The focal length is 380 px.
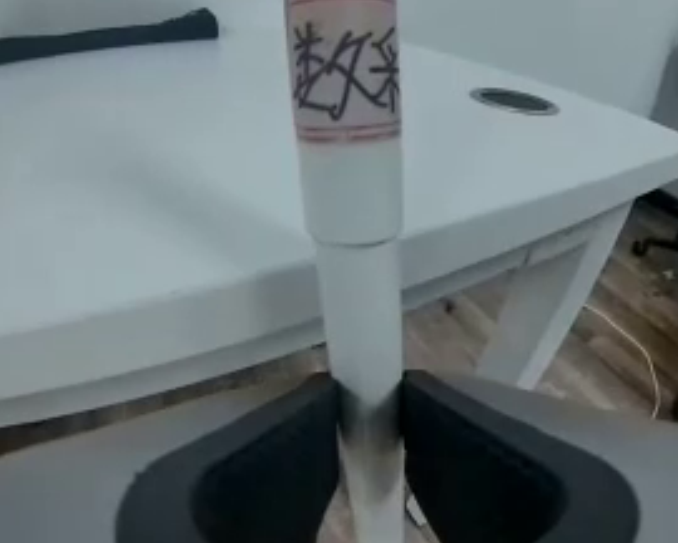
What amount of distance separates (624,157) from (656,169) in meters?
0.035

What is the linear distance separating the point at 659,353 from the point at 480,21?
1.088m

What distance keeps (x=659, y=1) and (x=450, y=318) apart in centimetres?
134.4

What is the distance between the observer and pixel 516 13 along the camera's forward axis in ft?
2.247

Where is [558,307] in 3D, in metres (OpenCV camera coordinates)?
(0.172, 0.034, 0.276)

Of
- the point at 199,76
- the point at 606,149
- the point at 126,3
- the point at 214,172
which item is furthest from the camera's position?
the point at 126,3

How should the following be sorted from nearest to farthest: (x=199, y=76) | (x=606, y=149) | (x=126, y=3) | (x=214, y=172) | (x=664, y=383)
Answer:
(x=214, y=172), (x=606, y=149), (x=199, y=76), (x=126, y=3), (x=664, y=383)

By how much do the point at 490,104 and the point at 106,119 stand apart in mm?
244

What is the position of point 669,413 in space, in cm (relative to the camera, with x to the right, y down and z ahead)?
(84.8, 42.0, 79.8)

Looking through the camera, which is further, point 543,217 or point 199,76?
point 199,76

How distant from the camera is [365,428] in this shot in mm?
110

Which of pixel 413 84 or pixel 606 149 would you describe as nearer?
pixel 606 149

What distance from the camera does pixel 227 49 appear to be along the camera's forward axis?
36.6 centimetres

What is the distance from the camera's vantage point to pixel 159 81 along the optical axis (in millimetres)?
250

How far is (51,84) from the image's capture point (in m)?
0.254

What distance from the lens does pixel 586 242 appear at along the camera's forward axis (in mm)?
235

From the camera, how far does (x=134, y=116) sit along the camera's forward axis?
0.598 ft

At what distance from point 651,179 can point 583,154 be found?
0.063 meters

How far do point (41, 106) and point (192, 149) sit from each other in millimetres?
155

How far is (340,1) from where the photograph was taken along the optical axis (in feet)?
0.180

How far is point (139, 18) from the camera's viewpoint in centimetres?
44.1

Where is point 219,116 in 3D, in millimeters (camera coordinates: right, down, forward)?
(-65, -80, 186)

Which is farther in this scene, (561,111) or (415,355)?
(415,355)
